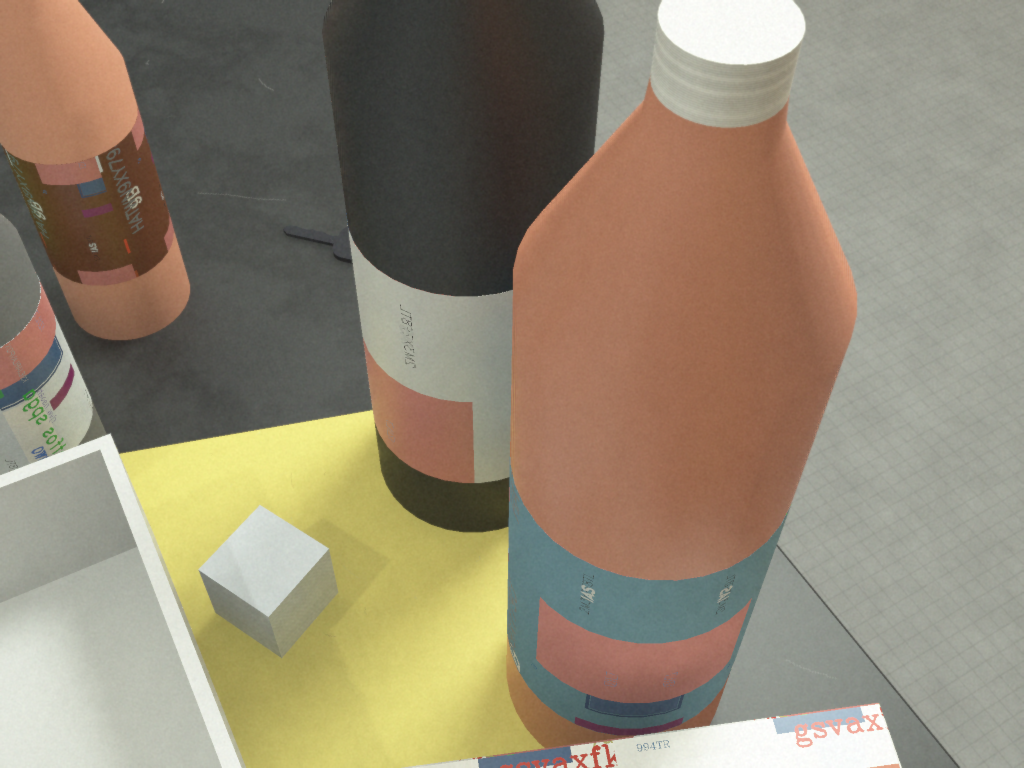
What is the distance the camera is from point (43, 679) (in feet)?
1.579

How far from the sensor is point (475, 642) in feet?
1.630

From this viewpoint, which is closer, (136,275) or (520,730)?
(520,730)

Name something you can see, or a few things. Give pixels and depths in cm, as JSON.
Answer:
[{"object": "block", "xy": [270, 580], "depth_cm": 47.2}]

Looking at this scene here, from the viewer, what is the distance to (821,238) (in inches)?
11.03

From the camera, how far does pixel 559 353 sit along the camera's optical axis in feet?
0.944

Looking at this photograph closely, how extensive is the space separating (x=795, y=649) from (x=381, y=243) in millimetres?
245

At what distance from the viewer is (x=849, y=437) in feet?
5.162

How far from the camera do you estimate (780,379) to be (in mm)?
280

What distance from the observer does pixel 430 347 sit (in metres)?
0.432

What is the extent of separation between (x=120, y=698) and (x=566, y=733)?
0.589 ft

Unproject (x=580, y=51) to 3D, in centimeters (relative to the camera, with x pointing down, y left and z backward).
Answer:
(-9.9, -2.0, -35.7)

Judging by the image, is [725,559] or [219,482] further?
[219,482]

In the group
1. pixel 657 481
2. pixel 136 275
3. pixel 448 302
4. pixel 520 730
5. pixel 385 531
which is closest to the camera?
pixel 657 481

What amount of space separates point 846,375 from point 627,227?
4.713 feet

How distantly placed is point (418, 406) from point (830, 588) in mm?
1084

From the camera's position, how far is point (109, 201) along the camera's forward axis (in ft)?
1.736

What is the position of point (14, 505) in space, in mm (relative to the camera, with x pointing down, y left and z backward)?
(47, 193, -463)
